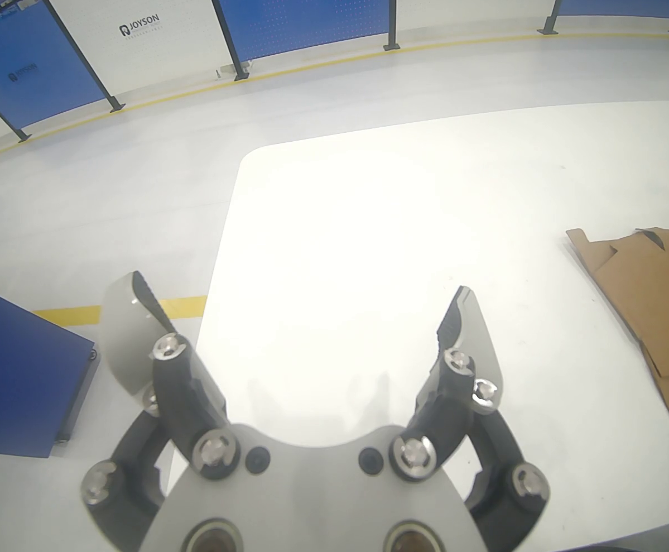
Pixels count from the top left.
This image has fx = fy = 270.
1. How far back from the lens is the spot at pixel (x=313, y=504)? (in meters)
About 0.055 meters.
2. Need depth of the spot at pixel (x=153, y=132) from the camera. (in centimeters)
The depth is 226.9 centimeters.
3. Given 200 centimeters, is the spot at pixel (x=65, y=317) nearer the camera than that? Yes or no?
Yes.
